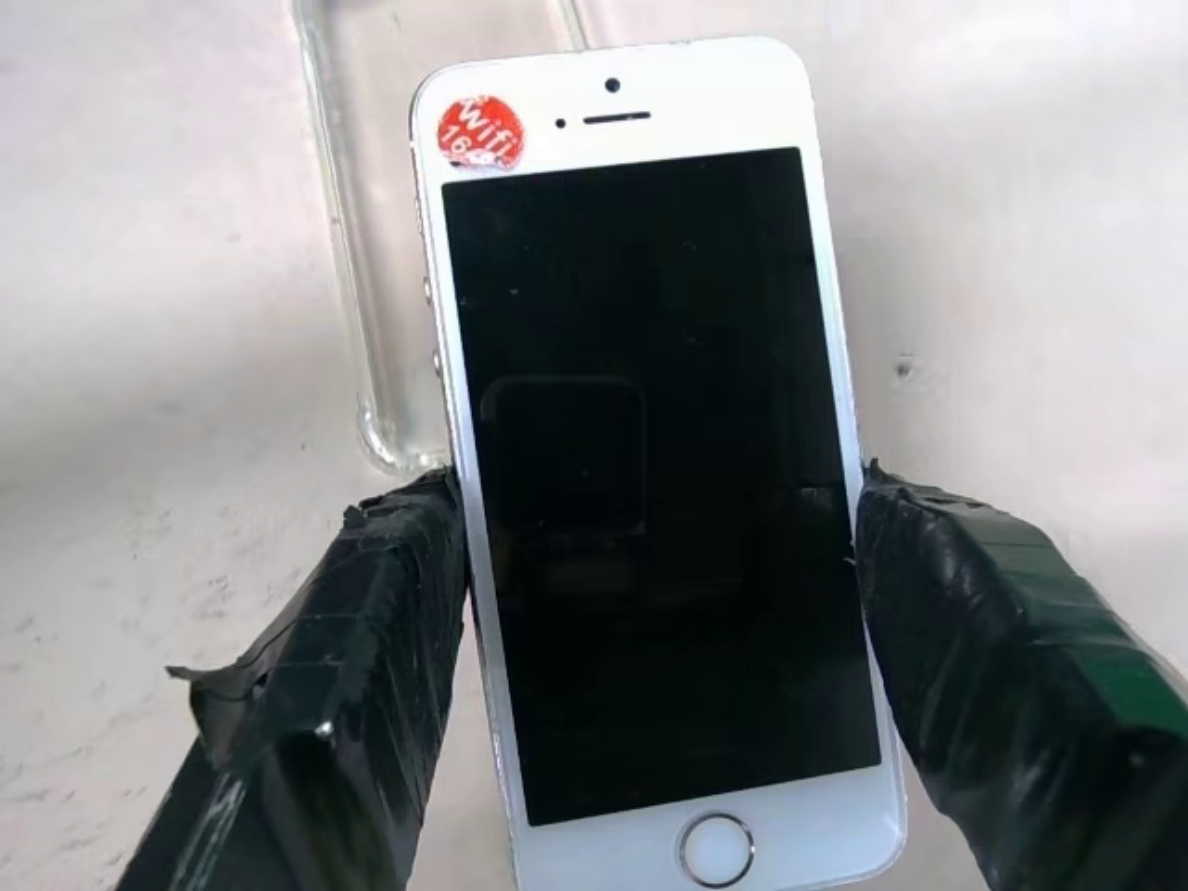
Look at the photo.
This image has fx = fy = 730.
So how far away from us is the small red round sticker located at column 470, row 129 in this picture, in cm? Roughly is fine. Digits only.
10
